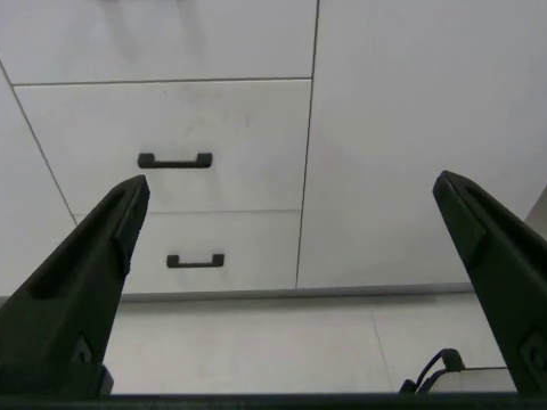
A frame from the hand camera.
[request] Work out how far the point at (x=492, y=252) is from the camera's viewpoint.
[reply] Close to 99 millimeters.
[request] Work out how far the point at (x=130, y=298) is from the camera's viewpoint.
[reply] Close to 786 millimeters.
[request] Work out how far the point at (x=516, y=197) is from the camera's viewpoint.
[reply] Close to 620 millimeters.
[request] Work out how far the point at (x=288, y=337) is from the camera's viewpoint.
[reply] Close to 757 millimeters.
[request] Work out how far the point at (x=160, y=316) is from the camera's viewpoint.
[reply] Close to 778 millimeters.
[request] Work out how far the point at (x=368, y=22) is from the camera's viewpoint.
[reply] Close to 428 millimeters.
